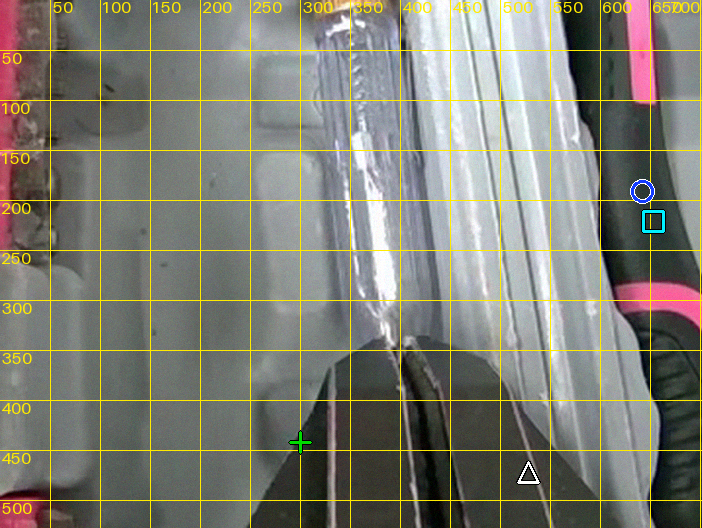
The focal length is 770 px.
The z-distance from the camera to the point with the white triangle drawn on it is 0.066 meters.
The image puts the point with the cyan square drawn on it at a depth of 0.111 meters.
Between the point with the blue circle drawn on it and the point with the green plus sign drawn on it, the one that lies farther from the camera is the point with the blue circle drawn on it.
